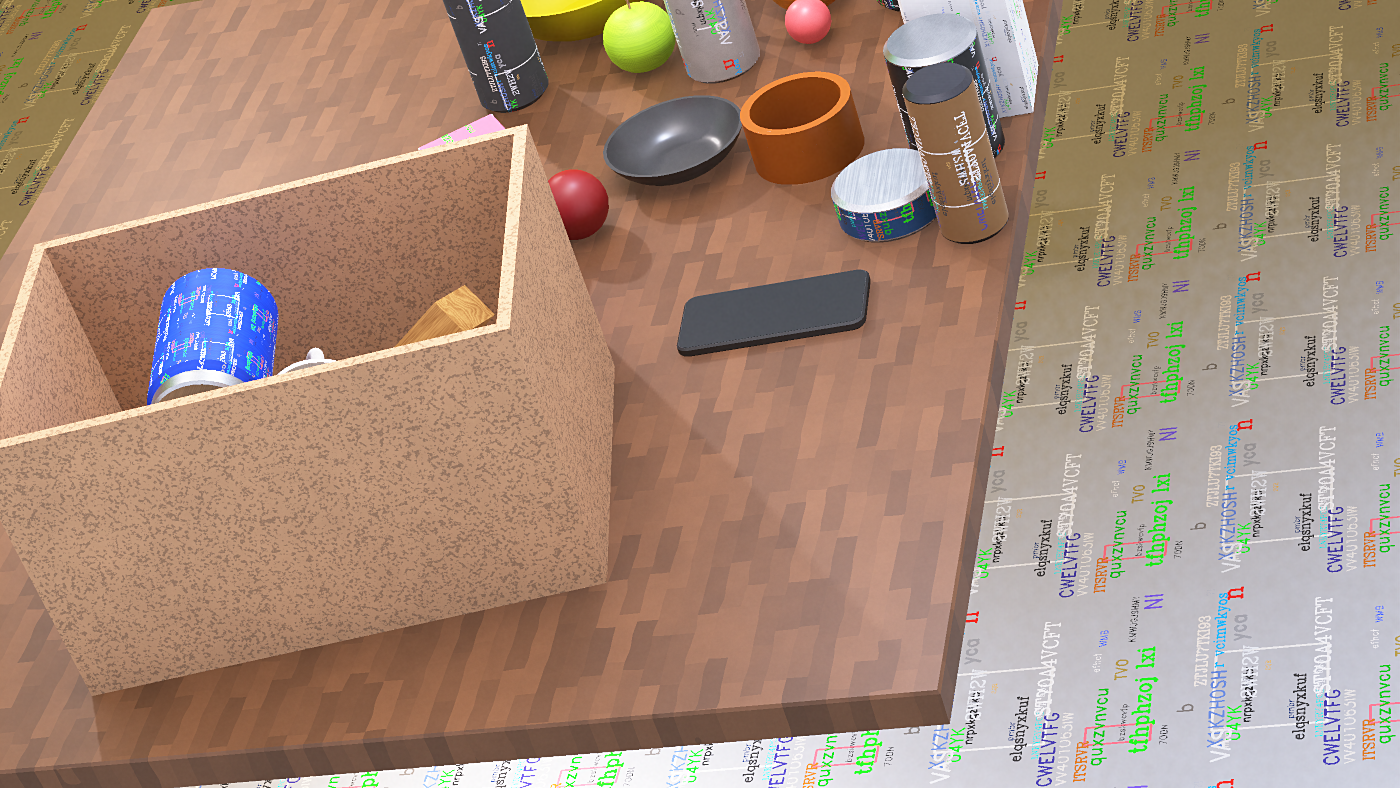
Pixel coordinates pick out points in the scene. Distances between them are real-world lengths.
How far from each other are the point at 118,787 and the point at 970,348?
676 millimetres

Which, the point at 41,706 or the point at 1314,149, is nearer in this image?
the point at 41,706

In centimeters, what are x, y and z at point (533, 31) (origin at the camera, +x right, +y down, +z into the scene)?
(-14.8, -32.2, 271.8)

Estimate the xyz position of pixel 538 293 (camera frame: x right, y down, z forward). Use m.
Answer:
(-0.111, -0.069, 2.100)

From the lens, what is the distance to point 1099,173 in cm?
384.1

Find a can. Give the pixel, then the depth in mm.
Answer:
[883, 196], 2340 mm

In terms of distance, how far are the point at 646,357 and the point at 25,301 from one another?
0.461 m

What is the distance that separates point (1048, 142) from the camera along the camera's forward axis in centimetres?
393.1

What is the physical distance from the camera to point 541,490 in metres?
2.061

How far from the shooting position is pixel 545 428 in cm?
203.1

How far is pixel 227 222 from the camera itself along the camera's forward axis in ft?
7.326

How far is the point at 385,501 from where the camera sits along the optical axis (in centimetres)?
206.7

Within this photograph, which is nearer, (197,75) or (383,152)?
(383,152)

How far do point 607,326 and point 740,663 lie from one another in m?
0.442

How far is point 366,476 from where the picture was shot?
205.4cm

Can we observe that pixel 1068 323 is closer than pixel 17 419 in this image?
No

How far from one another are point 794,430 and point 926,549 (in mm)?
187

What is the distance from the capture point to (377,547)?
2.089 meters
